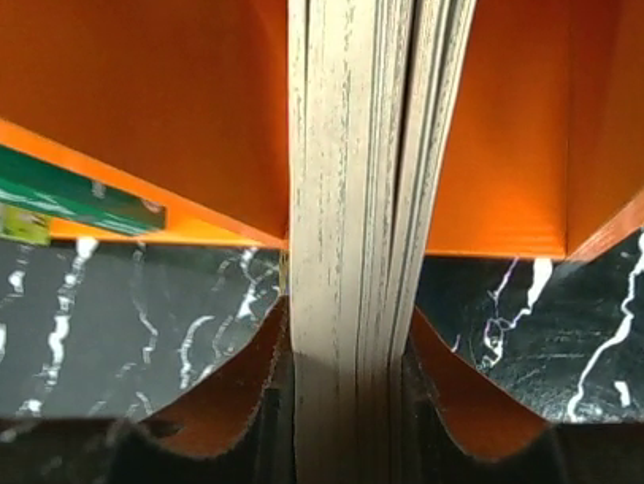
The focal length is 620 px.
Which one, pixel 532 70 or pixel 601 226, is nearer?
pixel 601 226

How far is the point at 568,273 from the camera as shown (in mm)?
289

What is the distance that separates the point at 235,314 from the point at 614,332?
18.7 cm

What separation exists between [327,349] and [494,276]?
0.680 ft

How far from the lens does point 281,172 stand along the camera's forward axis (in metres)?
0.302

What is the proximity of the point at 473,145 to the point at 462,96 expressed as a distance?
0.026 m

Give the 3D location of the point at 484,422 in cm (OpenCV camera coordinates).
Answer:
(2.0, 2.2, 7.6)

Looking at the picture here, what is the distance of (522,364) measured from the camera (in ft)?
0.948

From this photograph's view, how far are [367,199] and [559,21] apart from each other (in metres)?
0.247

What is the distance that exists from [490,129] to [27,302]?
0.893 ft

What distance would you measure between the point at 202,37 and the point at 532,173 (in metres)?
0.162

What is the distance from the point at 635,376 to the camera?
27.6cm

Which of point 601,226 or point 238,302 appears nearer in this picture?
point 601,226

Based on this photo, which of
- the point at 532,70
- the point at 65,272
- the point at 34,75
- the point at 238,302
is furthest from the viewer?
the point at 65,272

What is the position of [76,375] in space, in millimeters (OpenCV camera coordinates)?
(-134, 73, 347)

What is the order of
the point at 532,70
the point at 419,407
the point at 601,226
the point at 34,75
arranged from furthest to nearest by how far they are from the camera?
the point at 532,70 → the point at 601,226 → the point at 34,75 → the point at 419,407

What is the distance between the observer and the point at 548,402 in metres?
0.284

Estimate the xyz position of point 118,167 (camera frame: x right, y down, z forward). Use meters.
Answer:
(-0.054, -0.020, 0.168)

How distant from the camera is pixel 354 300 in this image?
10.4 cm

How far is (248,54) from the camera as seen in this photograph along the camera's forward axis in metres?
0.264

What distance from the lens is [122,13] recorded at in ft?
0.569

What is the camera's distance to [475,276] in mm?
300

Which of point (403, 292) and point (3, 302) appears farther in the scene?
point (3, 302)
